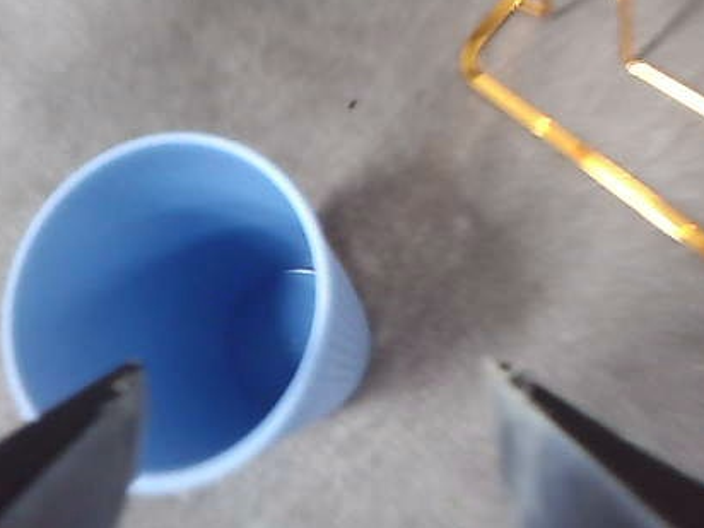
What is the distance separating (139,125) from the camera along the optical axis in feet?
1.02

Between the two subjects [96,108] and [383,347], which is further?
[96,108]

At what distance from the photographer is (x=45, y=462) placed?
0.303 feet

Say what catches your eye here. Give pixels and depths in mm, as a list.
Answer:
- rack (657, 82): 265 mm

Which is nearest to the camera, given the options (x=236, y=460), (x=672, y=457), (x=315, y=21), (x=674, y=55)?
(x=236, y=460)

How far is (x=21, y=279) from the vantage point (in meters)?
0.19

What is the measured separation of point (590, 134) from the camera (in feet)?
0.88

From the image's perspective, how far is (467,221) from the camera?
27.2 cm

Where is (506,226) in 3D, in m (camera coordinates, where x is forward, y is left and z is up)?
(0.268, -0.054, 0.013)

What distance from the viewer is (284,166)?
292mm

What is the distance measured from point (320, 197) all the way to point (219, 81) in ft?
0.22

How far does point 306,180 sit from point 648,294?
125 millimetres

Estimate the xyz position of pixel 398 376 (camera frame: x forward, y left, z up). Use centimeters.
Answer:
(26.8, -1.6, -3.9)

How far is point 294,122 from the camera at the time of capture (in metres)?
0.29

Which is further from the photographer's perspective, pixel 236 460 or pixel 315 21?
pixel 315 21

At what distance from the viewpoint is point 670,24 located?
268 millimetres

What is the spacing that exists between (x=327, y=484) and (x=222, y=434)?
2.10 inches
